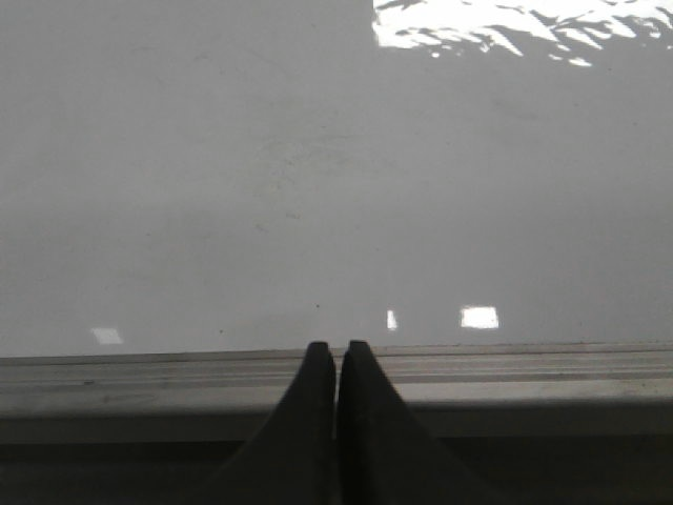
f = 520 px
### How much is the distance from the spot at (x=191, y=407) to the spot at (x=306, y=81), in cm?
Just about 11.5 cm.

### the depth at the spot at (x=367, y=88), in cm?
Roughly 18.7 cm from the viewpoint.

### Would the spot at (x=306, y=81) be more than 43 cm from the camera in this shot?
no

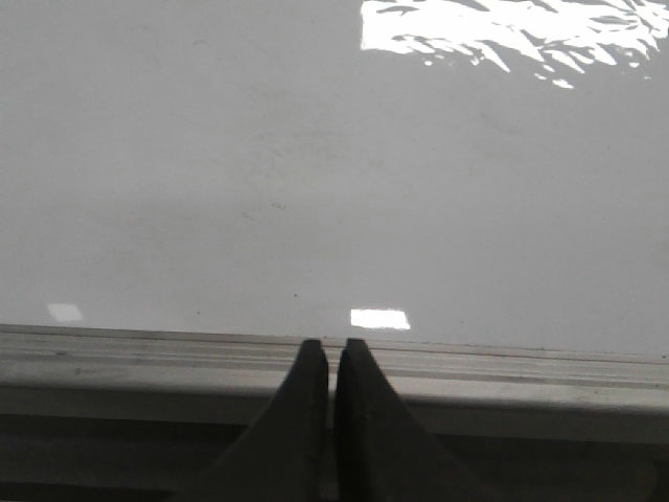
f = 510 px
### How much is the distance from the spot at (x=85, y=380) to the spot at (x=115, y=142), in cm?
Just about 8.3 cm.

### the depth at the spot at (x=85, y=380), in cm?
Roughly 15.3 cm from the viewpoint.

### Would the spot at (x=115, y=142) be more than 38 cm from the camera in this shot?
no

